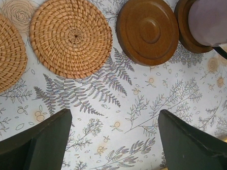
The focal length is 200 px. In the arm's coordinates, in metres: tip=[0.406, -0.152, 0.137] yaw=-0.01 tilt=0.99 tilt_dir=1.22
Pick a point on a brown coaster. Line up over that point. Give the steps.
Brown coaster: at (183, 20)
Going straight down, the gripper lands at: (72, 104)
Gap right in the image ~ 0.179 m
Gap up in the image ~ 0.138 m
Image right, in the arm's axes = (cos(yaw), sin(yaw)) = (cos(-0.01), sin(-0.01)) = (1.000, -0.010)
Image up, in the arm's axes = (-sin(yaw), cos(yaw)) = (0.010, 1.000)
Move = gap right * image right + gap up * image up = 0.179 * (1.000, -0.010) + 0.138 * (0.010, 1.000) = (0.180, 0.136) m
Goal = tip + move = (0.406, -0.152) + (0.180, 0.136) = (0.586, -0.016) m
Distance to move = sqrt(0.180**2 + 0.136**2) = 0.226 m
Lined up before moving (within 0.02 m)? 0.226 >= 0.02, so no
